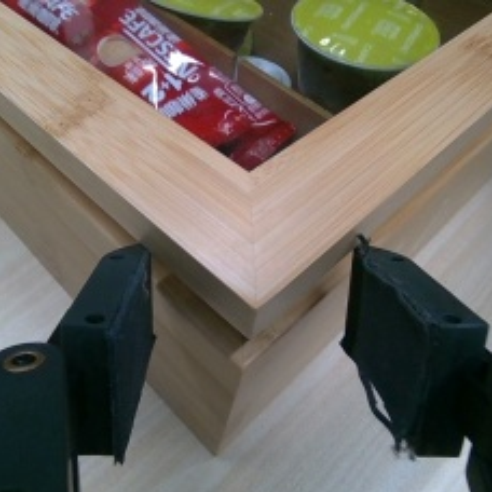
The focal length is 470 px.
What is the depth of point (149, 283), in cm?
9.4
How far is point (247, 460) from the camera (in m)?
0.156
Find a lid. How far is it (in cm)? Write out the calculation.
Pixel: (374, 35)
Opposite edges: (298, 34), (439, 34)
Size in pixels = 439 - 298 = 141 px
Physical size ≈ 5.2 cm
Distance = focal length · physical size / size in pixels = 470 · 5.2 / 141 = 17.3 cm
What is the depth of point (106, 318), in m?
0.073
